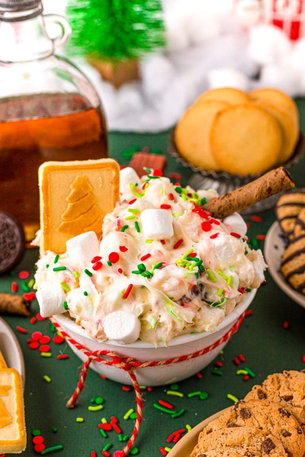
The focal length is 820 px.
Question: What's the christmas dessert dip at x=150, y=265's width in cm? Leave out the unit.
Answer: 14.2

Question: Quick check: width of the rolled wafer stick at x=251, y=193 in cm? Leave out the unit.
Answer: 1.4

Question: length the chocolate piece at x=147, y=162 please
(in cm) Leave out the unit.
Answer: 3.4

